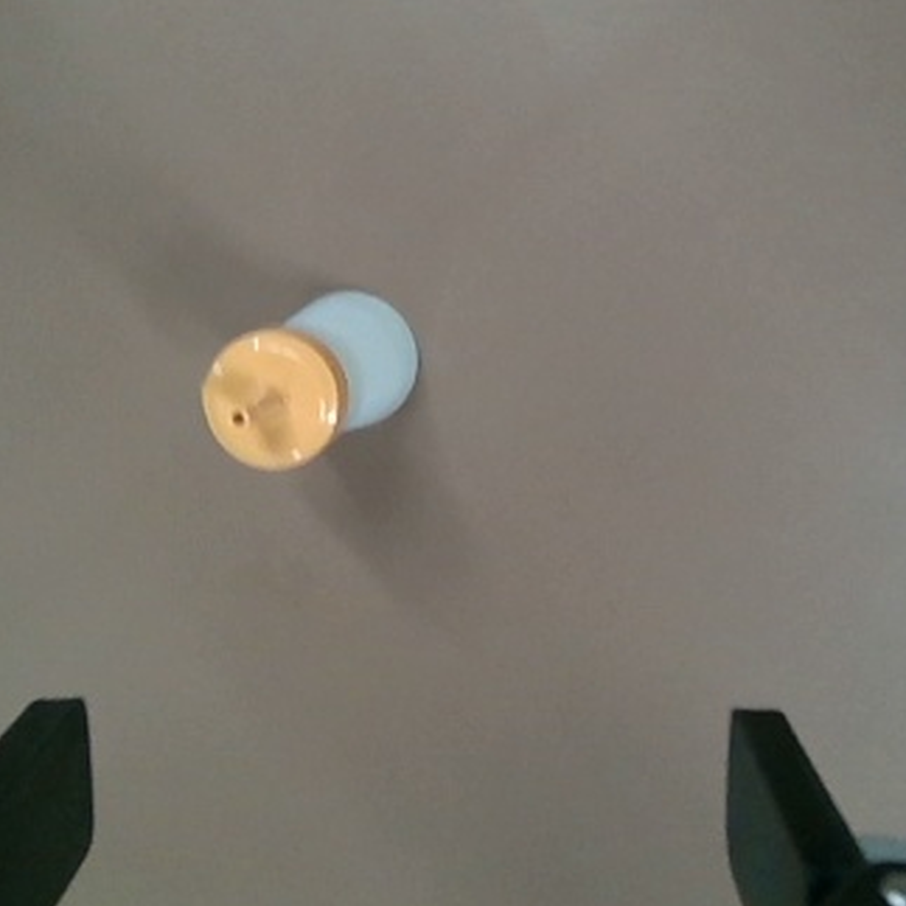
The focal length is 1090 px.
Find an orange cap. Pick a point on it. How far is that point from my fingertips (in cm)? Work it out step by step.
Where the fingertips would meet: at (417, 730), depth ≈ 16.4 cm
Orange cap: at (273, 388), depth ≈ 40.4 cm
Ahead = object depth - fingertip depth = 40.4 - 16.4 = 24.0 cm
Right of the fingertips ≈ -6.9 cm
Down from the fingertips ≈ -4.0 cm
Total distance = √(ahead² + right² + down²) = √(24.0² + (-6.9)² + (-4.0)²) = 25.3 cm
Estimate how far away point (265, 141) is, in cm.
57.0
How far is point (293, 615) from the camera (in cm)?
58.5
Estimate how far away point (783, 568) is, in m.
0.561
